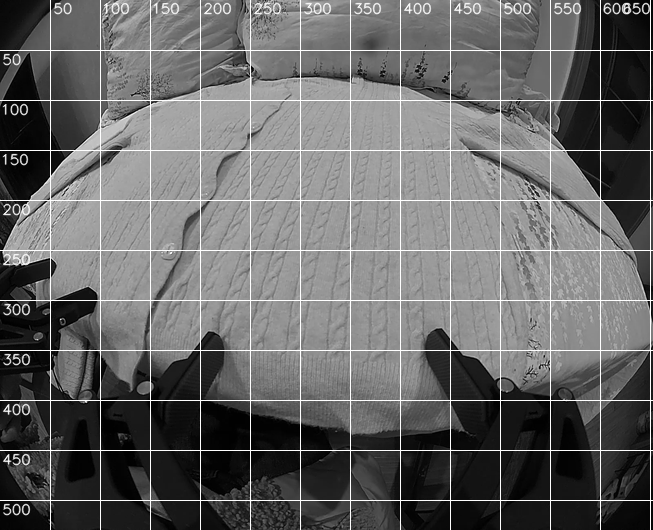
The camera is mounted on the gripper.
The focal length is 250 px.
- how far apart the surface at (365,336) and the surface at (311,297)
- about 1.3 inches
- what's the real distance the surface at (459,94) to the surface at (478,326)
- about 17.3 inches
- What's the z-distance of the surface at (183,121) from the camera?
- about 10.3 inches
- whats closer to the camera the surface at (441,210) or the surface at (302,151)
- the surface at (441,210)
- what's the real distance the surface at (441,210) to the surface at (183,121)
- about 13.3 inches
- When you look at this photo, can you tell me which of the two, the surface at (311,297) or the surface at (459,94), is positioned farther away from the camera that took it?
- the surface at (459,94)
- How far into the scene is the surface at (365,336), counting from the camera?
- about 4.4 inches
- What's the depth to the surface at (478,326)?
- about 4.3 inches
